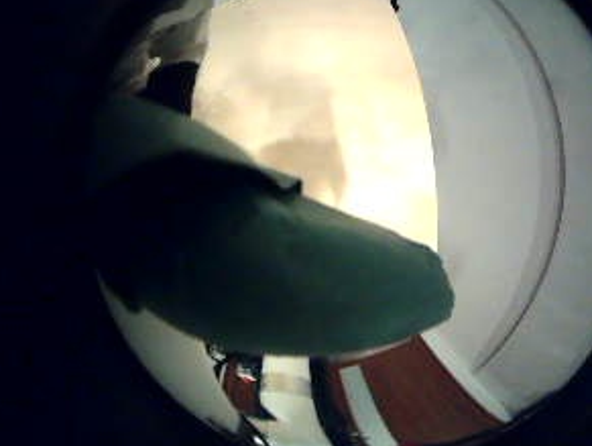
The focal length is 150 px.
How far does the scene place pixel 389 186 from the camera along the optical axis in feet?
0.635

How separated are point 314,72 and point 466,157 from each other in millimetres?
657

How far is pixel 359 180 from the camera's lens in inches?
7.79

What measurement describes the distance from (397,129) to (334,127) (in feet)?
0.333

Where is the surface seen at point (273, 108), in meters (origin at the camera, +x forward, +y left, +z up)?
(0.188, 0.044, 0.154)

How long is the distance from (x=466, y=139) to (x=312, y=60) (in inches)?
24.77

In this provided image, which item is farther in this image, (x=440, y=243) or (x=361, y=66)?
(x=440, y=243)

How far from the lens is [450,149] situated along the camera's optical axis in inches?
14.06

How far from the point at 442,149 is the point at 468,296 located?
32.72 inches

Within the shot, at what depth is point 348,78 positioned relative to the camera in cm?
15.7

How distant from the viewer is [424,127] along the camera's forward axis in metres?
0.155

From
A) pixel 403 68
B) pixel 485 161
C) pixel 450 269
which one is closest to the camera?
pixel 403 68

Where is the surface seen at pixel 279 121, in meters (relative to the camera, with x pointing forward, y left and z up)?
(0.191, 0.032, 0.136)

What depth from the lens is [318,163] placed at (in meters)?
0.199

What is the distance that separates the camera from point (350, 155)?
0.190 meters

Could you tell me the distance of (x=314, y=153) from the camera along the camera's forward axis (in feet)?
0.644

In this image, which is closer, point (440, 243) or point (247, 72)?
point (247, 72)

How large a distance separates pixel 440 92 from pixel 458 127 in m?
0.177

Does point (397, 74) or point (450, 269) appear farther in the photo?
point (450, 269)

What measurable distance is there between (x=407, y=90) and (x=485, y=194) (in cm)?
56.5

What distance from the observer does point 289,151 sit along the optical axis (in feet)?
0.655

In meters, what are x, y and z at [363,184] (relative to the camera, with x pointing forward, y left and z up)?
(0.199, -0.094, 0.054)

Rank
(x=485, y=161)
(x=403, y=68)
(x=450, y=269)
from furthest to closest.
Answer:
(x=450, y=269)
(x=485, y=161)
(x=403, y=68)
